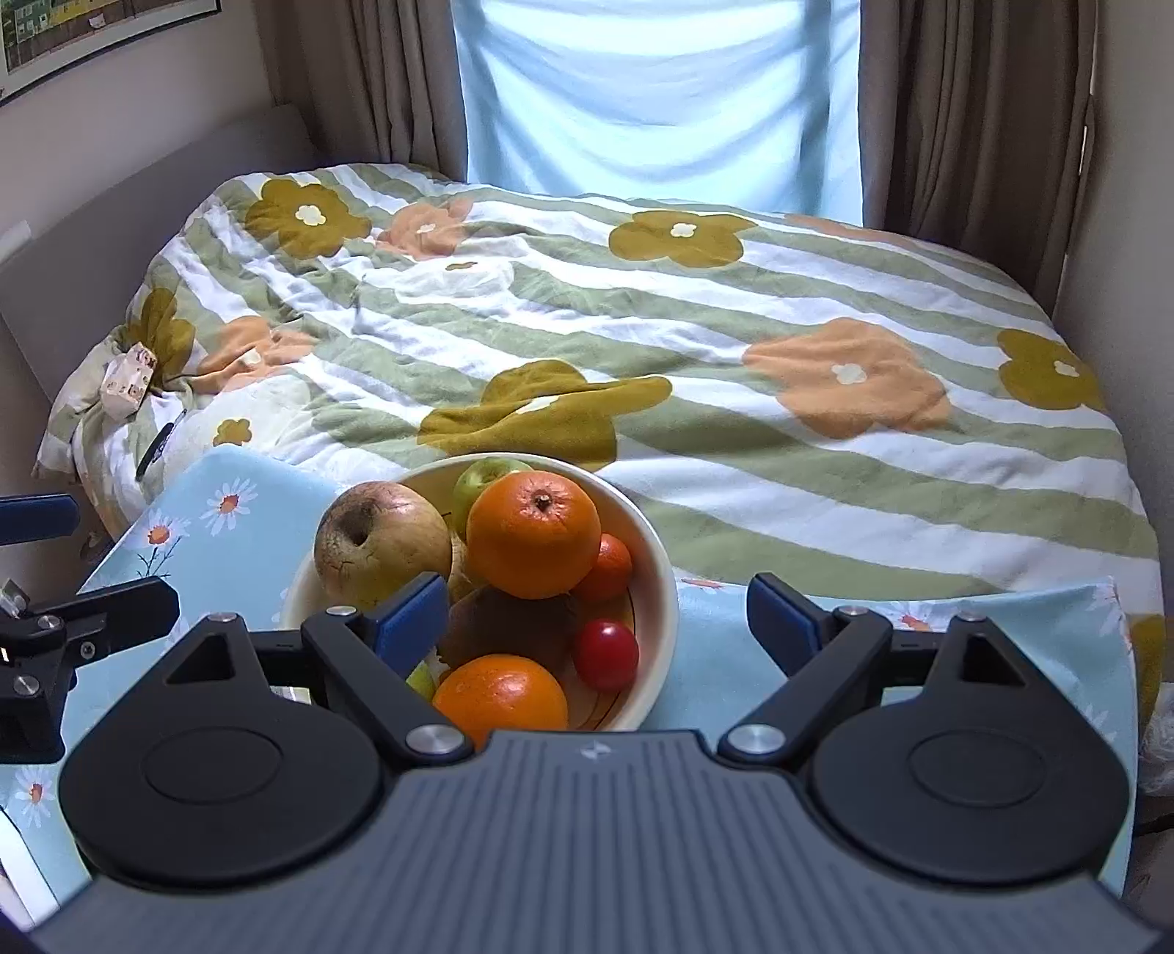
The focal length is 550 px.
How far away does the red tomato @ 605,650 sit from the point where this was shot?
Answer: 228 millimeters
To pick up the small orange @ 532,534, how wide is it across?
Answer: 59 millimeters
